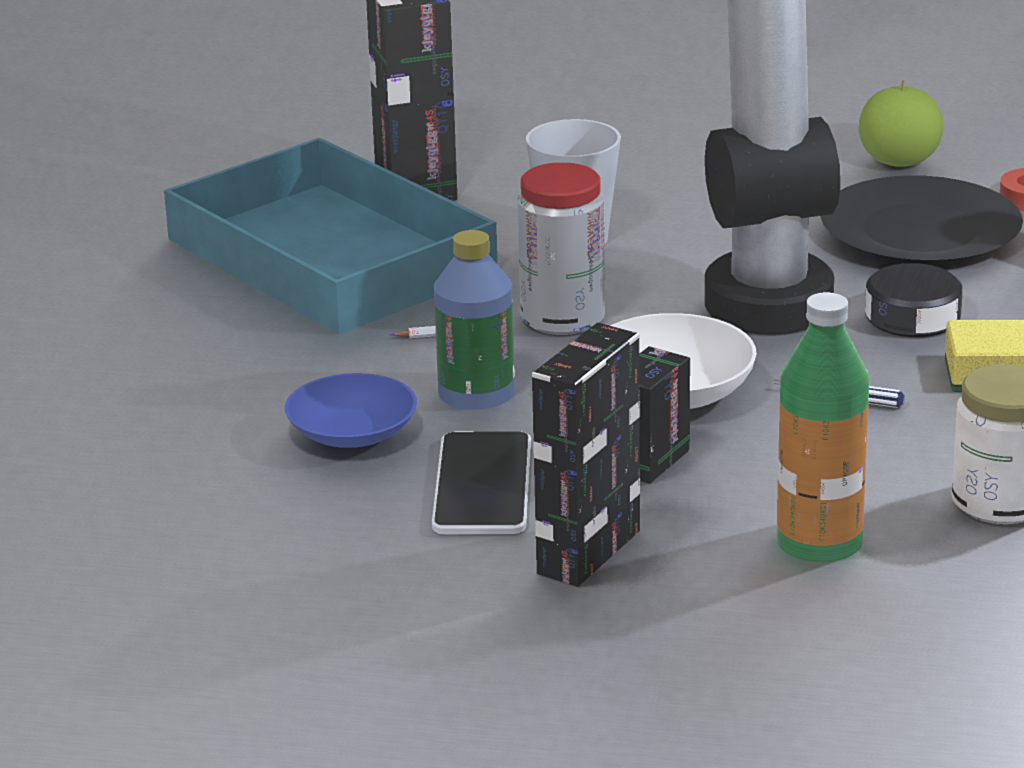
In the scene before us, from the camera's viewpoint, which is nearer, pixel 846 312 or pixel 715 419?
pixel 846 312

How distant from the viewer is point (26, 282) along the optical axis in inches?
100.09

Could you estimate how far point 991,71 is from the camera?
9.653ft

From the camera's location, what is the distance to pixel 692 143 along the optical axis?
2790 mm

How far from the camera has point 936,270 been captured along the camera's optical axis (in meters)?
2.44

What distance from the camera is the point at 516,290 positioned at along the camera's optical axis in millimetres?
2503

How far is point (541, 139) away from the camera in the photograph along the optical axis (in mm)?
2576

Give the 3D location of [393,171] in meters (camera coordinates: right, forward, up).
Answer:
(-0.115, 2.646, 0.206)

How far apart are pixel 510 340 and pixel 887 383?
12.81 inches

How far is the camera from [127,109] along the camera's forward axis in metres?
2.91

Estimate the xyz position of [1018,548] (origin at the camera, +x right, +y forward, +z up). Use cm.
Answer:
(38.8, 209.0, -12.6)

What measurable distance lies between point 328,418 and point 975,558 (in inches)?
22.01

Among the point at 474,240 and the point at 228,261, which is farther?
the point at 228,261

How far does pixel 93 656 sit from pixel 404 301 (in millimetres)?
591

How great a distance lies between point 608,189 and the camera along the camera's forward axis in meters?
2.55

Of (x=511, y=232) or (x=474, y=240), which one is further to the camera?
(x=511, y=232)

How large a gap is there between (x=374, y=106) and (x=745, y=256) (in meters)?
0.46
